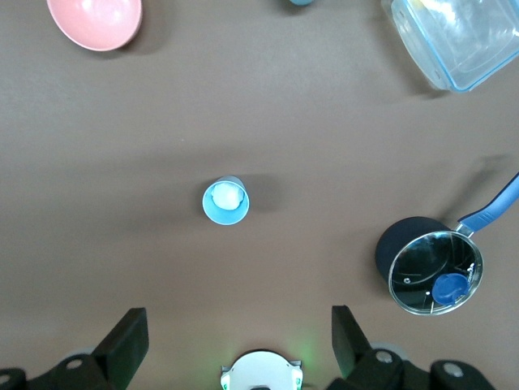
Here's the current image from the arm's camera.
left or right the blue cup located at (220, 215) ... left
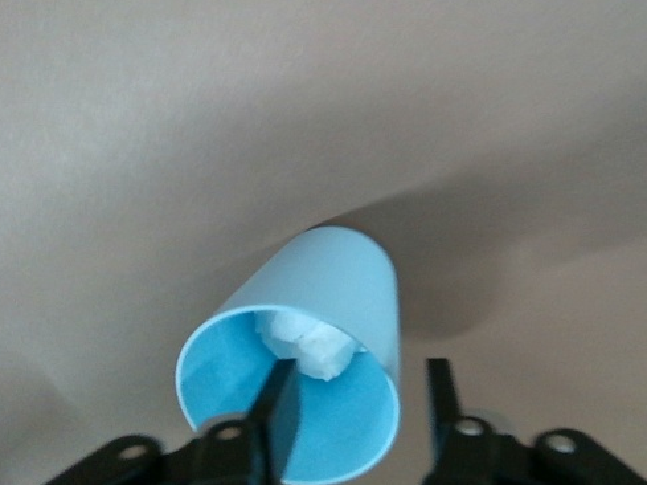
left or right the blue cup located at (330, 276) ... left
